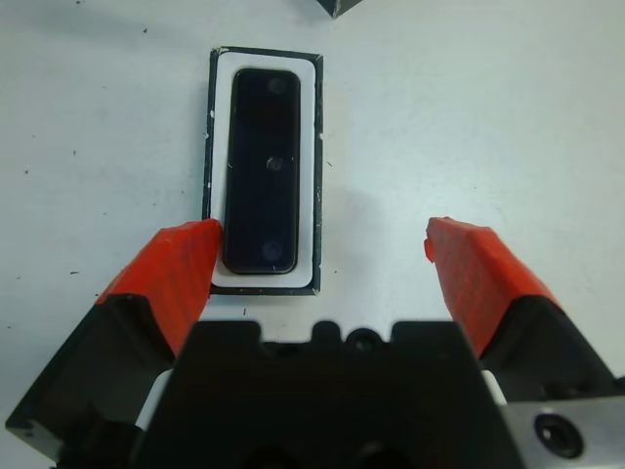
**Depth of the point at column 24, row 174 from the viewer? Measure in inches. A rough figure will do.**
5 in

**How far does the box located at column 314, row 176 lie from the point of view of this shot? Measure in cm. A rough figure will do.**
12 cm

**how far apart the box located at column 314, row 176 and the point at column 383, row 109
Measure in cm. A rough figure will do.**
6 cm

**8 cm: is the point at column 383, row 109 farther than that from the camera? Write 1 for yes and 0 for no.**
1

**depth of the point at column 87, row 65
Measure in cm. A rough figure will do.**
14 cm

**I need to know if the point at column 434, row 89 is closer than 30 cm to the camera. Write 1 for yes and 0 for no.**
1

